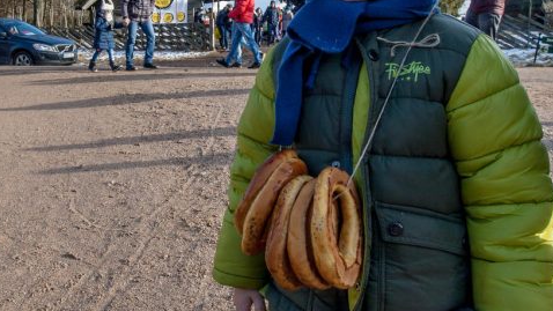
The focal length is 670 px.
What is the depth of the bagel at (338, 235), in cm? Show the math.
Edge pixels: (333, 166), (337, 288)
Real span ≈ 28.1 cm
Apparent span = √((337 - 333)² + (288 - 166)²) = 122 px
Distance = focal length × real span / apparent span = 670 × 28.1 / 122 = 154.3 cm
